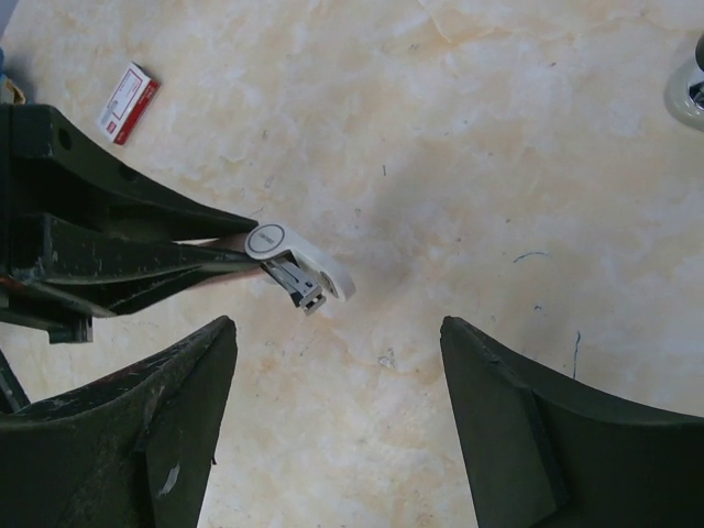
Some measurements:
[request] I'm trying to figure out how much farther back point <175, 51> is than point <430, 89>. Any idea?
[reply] 11.8 cm.
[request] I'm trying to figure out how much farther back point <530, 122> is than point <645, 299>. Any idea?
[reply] 3.5 cm.
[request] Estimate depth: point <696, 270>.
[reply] 19.7 cm.
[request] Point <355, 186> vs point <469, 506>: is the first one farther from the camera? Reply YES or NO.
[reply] YES.
